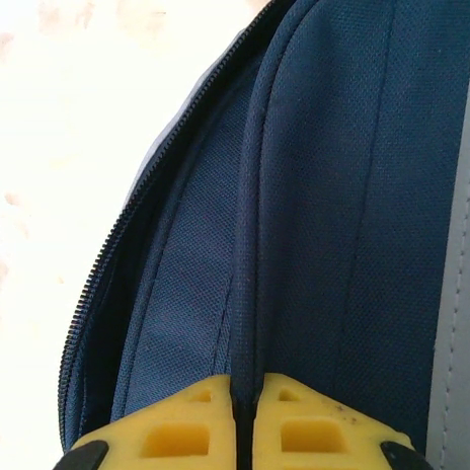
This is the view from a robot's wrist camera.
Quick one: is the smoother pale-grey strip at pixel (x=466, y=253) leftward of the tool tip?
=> No
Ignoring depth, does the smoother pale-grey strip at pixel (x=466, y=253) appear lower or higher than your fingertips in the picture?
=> Higher
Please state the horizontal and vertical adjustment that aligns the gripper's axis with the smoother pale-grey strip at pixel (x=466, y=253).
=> Right 53 mm, up 30 mm
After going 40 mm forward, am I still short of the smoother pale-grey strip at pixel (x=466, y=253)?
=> No
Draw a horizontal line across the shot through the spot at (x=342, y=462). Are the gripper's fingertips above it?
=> Yes
